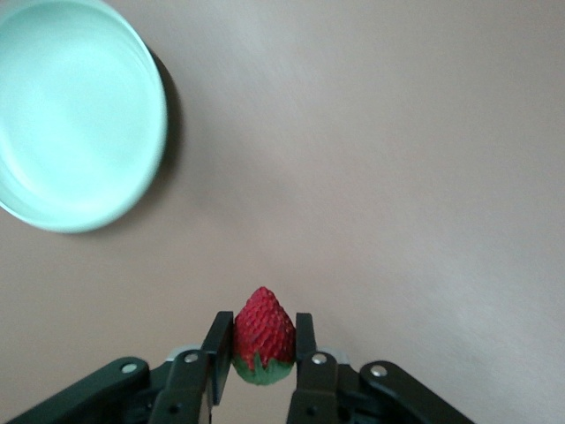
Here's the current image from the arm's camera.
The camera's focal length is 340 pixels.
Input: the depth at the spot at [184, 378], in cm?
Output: About 10.7 cm from the camera.
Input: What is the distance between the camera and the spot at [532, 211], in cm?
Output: Depth: 26.8 cm.
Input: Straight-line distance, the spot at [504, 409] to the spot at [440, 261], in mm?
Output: ~136 mm
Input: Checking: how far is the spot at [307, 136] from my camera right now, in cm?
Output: Roughly 28.7 cm from the viewpoint.
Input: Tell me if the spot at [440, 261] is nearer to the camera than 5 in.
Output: No
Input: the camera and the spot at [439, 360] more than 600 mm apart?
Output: No
